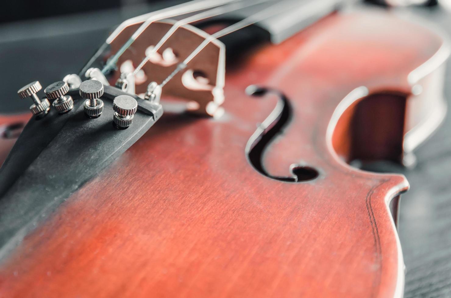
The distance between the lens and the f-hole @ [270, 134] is nine inches.
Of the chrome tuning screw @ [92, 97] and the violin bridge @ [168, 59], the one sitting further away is the violin bridge.
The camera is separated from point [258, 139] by eight inches.
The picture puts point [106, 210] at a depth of seven inches.
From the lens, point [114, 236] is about seven inches away.
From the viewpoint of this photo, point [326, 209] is seven inches away.
